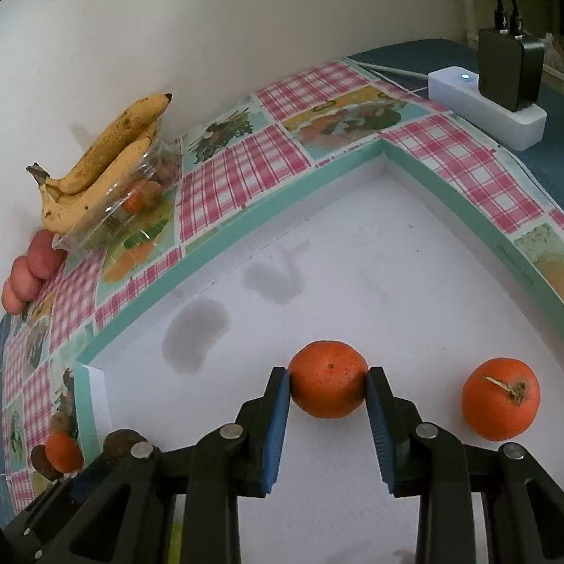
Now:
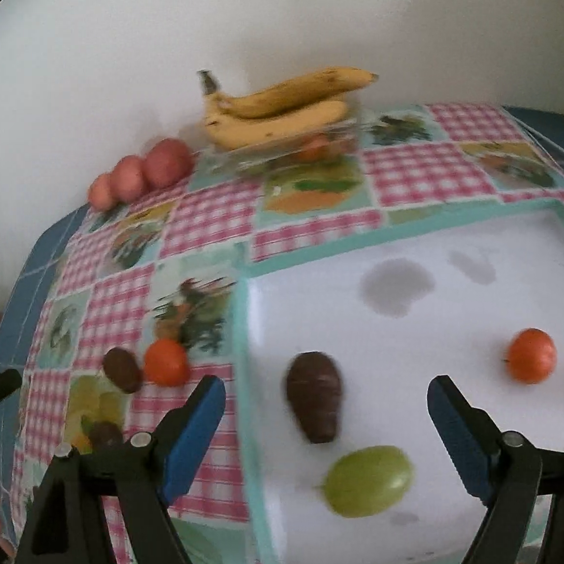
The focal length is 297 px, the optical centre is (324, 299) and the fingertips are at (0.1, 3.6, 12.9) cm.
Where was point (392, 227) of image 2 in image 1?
[179, 266]
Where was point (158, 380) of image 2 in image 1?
[62, 470]
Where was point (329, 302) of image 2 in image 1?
[144, 369]
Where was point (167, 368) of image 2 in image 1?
[62, 459]
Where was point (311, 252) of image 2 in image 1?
[116, 323]
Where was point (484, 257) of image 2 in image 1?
[288, 262]
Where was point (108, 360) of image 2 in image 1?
[34, 457]
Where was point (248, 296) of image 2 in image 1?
[89, 381]
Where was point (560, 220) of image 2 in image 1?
[398, 165]
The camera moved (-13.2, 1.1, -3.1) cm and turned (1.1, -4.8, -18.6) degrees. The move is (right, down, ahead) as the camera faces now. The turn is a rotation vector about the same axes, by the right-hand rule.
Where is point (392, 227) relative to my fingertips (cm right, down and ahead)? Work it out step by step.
Same point in image 1: (179, 266)
Lens distortion: too large to triangulate
Depth by eye ≈ 21.8 cm
Right of the camera ≈ 5.2 cm
Down from the camera ≈ -5.5 cm
Offset = (right, down, depth) − fingertips = (5.2, -5.5, 21.8) − (0.1, 3.6, 12.9) = (5.1, -9.1, 8.9) cm
Is that point where the fingertips would close? no
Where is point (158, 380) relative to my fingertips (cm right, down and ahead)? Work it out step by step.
Same point in image 1: (62, 470)
Lens distortion: too large to triangulate
Depth by eye ≈ 20.2 cm
Right of the camera ≈ -13.1 cm
Down from the camera ≈ 6.4 cm
Offset = (right, down, depth) − fingertips = (-13.1, 6.4, 20.2) − (0.1, 3.6, 12.9) = (-13.2, 2.8, 7.3) cm
Is that point where the fingertips would close? no
